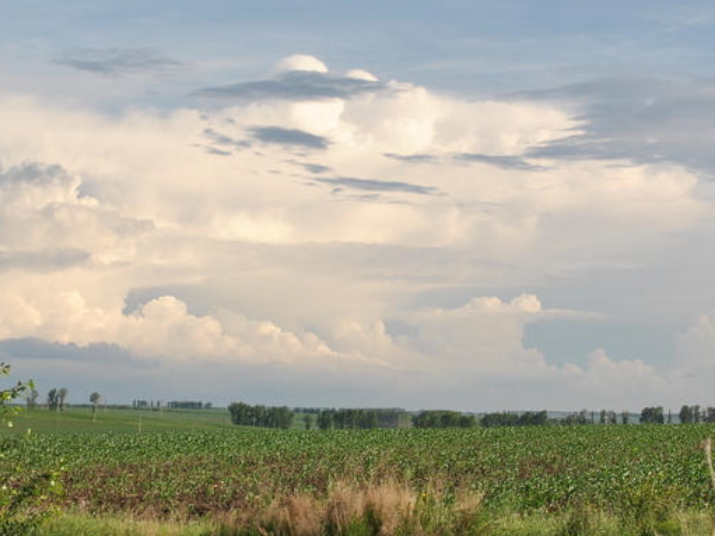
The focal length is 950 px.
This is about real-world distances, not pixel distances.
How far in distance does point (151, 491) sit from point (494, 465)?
49.4ft

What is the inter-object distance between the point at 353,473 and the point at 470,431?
3714 cm

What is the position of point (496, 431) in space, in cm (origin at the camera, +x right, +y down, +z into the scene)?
(1054, 1243, 7280)

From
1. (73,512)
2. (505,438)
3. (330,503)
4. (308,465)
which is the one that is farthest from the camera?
(505,438)

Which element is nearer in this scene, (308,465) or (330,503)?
(330,503)

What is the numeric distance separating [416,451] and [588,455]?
954 cm

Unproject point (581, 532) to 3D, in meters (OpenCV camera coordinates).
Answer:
(3.82, 4.51, 16.39)

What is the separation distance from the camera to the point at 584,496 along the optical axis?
2916 cm

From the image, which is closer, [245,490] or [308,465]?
[245,490]

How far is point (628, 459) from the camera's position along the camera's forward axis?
140 feet

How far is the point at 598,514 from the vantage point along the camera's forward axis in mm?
17429

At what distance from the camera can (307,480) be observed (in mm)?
37469

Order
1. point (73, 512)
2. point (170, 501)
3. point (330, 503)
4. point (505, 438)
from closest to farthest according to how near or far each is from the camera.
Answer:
point (330, 503) < point (73, 512) < point (170, 501) < point (505, 438)

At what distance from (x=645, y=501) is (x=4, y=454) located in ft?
36.6

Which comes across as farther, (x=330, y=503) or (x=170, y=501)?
(x=170, y=501)

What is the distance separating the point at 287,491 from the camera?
33167mm

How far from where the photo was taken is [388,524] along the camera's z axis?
1587 centimetres

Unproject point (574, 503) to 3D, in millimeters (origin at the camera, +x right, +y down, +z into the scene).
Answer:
(6206, 6717, 27457)

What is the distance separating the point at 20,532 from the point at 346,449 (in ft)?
132

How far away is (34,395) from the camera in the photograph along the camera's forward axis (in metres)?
12.7

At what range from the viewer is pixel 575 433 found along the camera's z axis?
67.4m

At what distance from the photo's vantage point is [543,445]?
176ft

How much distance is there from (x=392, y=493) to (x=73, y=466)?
32057 mm
